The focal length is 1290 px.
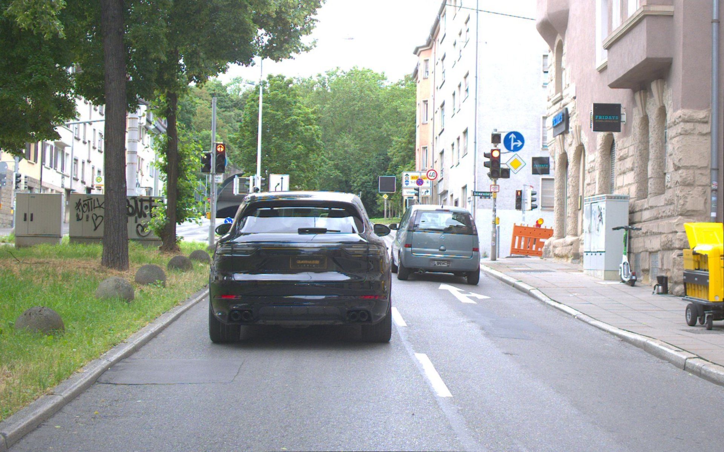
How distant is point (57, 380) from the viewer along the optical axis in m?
10.0

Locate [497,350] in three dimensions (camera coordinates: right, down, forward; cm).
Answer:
(153, 142, 1431)

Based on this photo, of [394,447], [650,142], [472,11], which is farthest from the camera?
[472,11]

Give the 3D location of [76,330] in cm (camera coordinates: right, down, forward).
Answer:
(-287, 111, 1312)

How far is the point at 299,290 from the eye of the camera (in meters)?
13.1

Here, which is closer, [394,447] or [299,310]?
[394,447]

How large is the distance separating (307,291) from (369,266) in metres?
0.69

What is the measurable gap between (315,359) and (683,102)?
13674mm

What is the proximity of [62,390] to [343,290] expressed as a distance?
398 cm

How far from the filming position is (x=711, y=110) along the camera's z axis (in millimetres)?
23416

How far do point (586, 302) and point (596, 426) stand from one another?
1321 centimetres

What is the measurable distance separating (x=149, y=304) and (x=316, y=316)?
3.80m

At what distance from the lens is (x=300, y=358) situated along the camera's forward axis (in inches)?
502

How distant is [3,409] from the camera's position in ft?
28.6

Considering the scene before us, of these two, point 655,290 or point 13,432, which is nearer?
point 13,432

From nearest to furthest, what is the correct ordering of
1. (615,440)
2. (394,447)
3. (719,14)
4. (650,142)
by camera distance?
(394,447), (615,440), (719,14), (650,142)

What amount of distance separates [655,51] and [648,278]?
430 cm

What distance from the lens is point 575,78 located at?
116 ft

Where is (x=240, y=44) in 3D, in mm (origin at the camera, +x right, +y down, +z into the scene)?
(-2201, -3245, 23806)

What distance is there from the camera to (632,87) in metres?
27.4

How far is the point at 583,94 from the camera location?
3412cm

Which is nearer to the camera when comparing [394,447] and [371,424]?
[394,447]

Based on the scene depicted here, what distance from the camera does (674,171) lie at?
25.6 m
